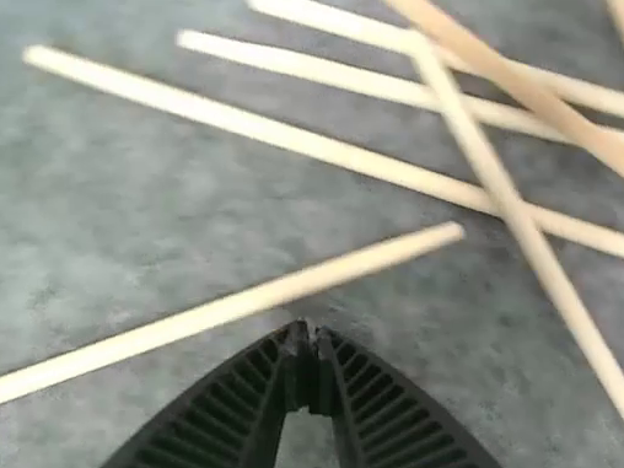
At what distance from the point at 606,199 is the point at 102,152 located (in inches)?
5.13

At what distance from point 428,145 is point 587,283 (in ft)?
0.182

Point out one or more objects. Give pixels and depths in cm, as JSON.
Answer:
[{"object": "chopstick", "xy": [220, 312], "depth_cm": 13.6}]

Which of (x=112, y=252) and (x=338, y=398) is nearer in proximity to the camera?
(x=338, y=398)

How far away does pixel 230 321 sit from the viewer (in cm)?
13.8

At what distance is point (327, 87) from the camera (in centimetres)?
14.5

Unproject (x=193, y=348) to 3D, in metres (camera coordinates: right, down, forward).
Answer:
(-0.029, 0.028, 0.139)

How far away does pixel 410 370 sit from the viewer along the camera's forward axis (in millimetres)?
141

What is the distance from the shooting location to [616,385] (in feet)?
0.453

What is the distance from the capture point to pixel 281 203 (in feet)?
0.466

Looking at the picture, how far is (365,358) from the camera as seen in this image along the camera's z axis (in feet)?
0.380

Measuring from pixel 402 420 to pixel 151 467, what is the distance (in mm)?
41

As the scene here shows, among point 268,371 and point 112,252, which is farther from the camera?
point 112,252

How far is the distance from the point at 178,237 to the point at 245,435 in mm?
60

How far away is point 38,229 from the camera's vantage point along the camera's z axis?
0.139 metres

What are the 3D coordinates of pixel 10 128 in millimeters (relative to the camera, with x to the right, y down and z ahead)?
(-73, -26, 140)

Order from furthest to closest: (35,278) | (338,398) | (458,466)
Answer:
(35,278), (338,398), (458,466)

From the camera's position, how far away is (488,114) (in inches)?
5.68
